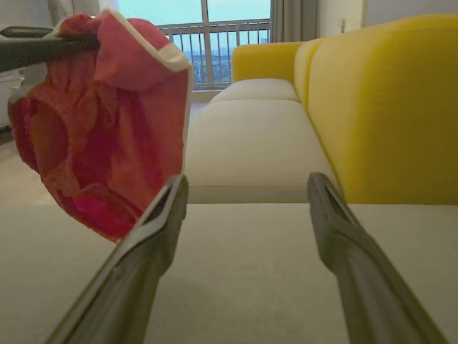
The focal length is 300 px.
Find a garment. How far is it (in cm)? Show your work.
Pixel: (109, 120)
Endpoints: (45, 77), (181, 165)
Size in the image = √((181 − 45)² + (165 − 77)²) = 162 px
True size ≈ 13.6 cm
Depth = focal length × true size ÷ size in the image = 300 × 13.6 ÷ 162 = 25.2 cm
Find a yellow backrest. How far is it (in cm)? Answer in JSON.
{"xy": [419, 108], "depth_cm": 56.0}
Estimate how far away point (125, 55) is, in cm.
24.1
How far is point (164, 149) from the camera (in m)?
0.272
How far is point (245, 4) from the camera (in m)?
3.860
